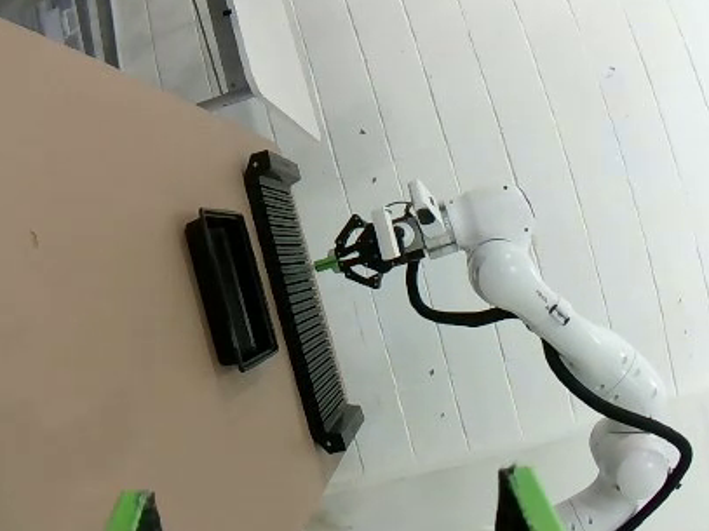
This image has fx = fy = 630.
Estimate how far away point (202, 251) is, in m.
0.673
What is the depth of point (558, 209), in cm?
203.0
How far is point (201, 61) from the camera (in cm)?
220.1
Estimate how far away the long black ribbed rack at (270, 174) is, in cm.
97.3
